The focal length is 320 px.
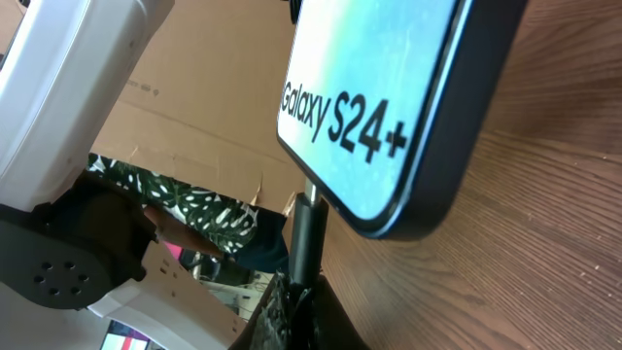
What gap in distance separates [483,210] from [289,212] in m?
0.67

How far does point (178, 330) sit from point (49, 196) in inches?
6.22

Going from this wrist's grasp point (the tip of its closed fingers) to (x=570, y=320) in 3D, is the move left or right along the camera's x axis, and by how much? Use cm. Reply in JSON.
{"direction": "right", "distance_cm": 20.2}

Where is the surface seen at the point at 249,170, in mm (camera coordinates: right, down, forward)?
(-165, -8, 887)

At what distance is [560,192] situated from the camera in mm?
277

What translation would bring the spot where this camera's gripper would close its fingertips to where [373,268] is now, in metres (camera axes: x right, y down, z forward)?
(0.101, 0.112, 0.392)

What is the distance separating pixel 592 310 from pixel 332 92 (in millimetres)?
290

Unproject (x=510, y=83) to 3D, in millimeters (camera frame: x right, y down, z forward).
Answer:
(235, -105, 363)

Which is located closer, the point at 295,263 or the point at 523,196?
the point at 295,263

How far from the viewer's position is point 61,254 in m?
0.22

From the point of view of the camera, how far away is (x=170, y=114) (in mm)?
795

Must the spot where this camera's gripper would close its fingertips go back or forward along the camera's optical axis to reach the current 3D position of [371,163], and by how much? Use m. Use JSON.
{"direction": "back", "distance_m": 0.050}

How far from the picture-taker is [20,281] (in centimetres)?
22.2

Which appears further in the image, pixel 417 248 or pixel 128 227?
pixel 417 248

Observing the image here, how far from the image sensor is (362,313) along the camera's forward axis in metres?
0.48

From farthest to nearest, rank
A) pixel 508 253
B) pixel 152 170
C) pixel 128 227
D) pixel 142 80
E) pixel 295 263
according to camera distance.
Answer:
1. pixel 152 170
2. pixel 142 80
3. pixel 508 253
4. pixel 128 227
5. pixel 295 263

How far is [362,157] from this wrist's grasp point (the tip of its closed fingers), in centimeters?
6.1

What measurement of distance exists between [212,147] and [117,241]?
24.45 inches

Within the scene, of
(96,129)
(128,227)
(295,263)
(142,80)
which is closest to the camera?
(295,263)

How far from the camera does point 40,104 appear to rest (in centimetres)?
19.2

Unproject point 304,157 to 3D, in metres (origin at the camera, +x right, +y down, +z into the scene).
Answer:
(-0.001, -0.004, 0.072)

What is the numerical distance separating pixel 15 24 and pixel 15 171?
684mm

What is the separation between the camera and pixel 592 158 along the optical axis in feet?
0.86

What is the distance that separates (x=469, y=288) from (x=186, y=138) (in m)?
0.72

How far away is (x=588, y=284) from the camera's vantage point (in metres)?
0.24

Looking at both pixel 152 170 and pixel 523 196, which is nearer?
pixel 523 196

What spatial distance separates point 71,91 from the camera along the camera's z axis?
192 mm
